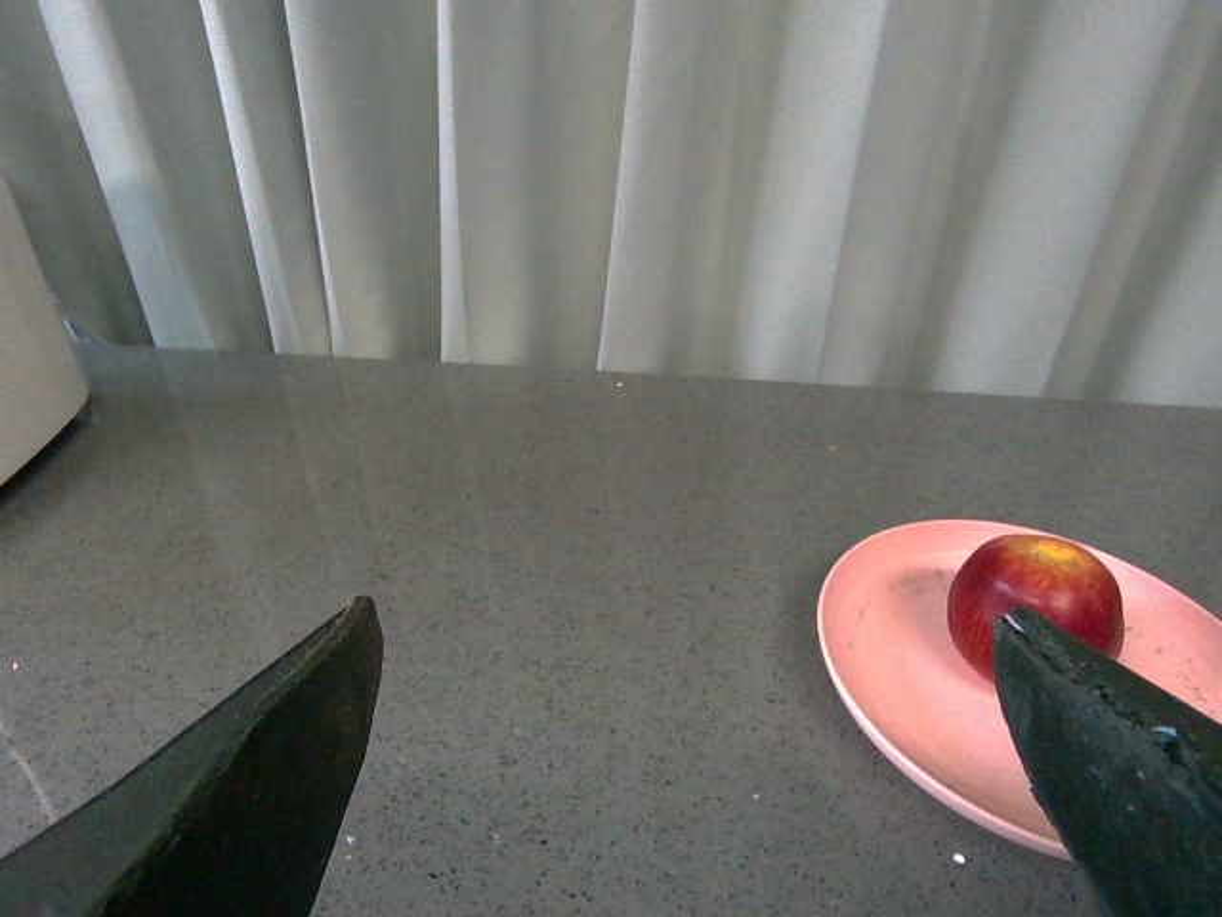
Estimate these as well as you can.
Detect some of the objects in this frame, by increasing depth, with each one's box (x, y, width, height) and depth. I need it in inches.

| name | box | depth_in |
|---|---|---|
| red apple | [947, 535, 178, 145] | 14.3 |
| pink plate | [817, 520, 405, 338] | 16.4 |
| white curtain | [0, 0, 1222, 407] | 24.2 |

